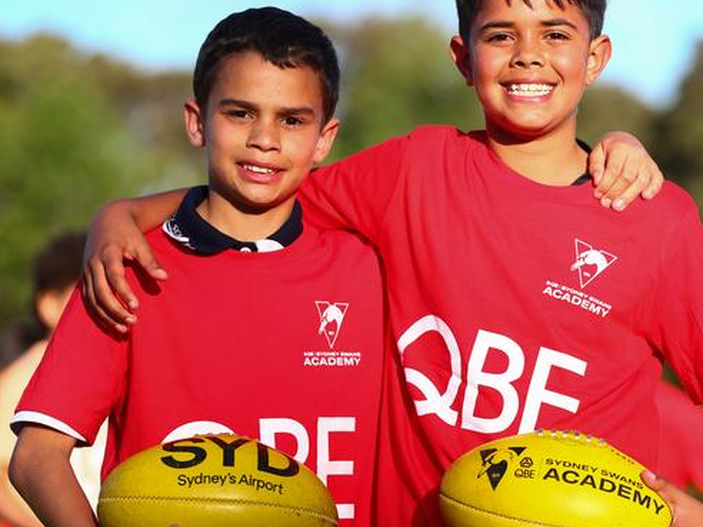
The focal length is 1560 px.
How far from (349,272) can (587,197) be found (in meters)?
0.64

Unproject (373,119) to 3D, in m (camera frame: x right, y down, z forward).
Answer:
(0.56, -3.65, 39.43)

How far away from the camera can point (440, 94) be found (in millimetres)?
40418

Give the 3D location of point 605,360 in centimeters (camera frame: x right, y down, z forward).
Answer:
(61, 23, 372)

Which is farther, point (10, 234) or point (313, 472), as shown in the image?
point (10, 234)

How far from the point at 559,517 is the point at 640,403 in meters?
0.52

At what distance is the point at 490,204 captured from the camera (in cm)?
382

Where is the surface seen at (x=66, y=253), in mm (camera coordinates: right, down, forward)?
(-1145, -40, 6300)

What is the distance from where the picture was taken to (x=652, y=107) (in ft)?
166

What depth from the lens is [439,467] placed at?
147 inches

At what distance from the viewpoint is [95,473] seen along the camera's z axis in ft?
19.0

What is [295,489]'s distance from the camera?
3491 millimetres

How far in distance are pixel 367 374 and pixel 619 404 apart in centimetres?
64

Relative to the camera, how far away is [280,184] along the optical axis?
3.92 m

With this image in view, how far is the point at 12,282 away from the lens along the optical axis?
3201 centimetres

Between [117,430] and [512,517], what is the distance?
1.05 m

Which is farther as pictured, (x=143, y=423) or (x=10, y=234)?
(x=10, y=234)

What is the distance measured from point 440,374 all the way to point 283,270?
1.62 feet

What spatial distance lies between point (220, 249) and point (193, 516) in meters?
0.78

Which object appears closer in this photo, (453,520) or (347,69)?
(453,520)

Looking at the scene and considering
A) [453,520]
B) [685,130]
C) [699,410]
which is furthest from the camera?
[685,130]

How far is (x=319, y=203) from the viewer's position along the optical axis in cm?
411

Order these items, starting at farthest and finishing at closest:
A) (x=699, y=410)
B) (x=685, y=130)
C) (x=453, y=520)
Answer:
(x=685, y=130), (x=699, y=410), (x=453, y=520)
